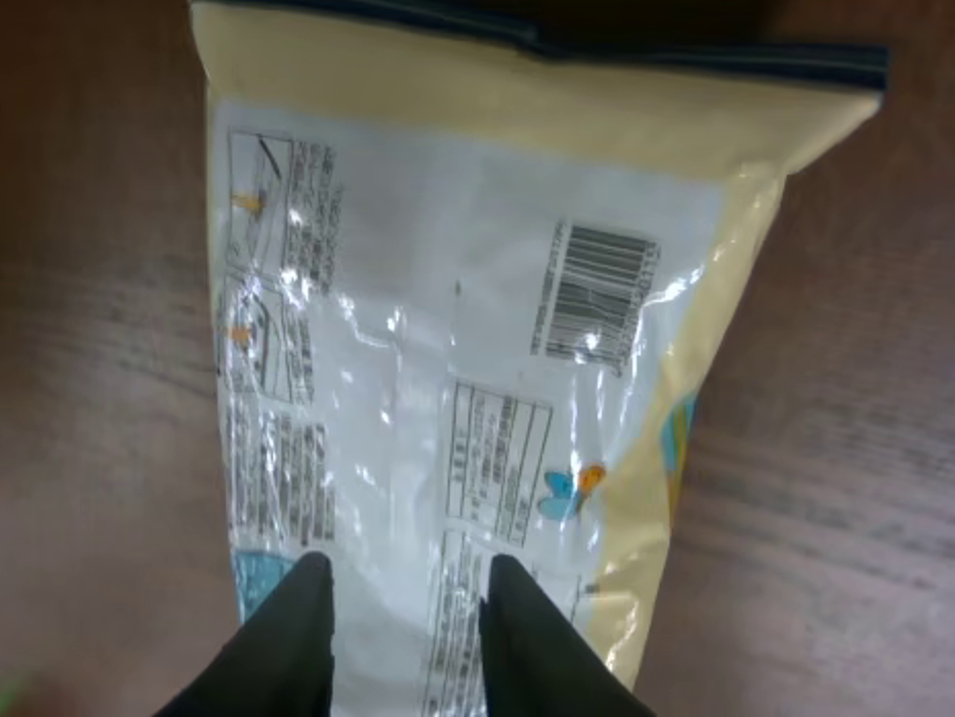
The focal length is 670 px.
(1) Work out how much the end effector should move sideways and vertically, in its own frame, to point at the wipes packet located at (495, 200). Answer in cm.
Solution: Shift 1.7 centimeters right and 4.4 centimeters up.
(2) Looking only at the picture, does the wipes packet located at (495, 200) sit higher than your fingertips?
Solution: Yes.
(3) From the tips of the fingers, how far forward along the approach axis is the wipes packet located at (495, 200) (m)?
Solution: Something like 0.053 meters.
